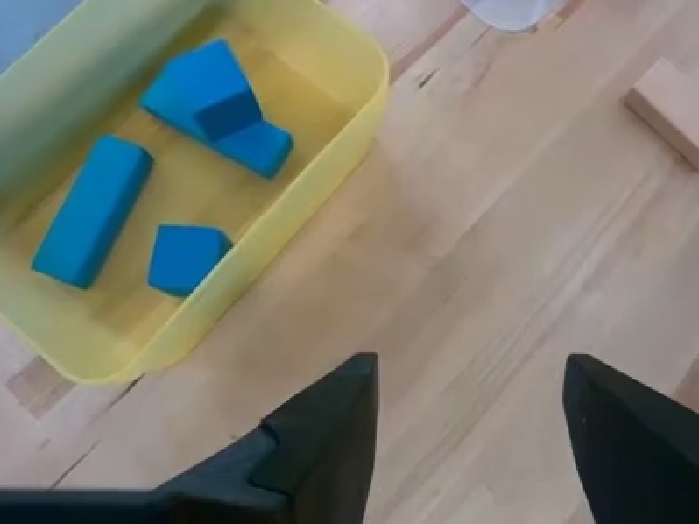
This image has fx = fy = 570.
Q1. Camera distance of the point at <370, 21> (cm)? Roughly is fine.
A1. 33

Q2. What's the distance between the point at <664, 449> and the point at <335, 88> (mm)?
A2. 278

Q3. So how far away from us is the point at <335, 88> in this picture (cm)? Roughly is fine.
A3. 31

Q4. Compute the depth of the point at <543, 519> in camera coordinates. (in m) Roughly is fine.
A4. 0.26

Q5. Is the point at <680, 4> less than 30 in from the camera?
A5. Yep

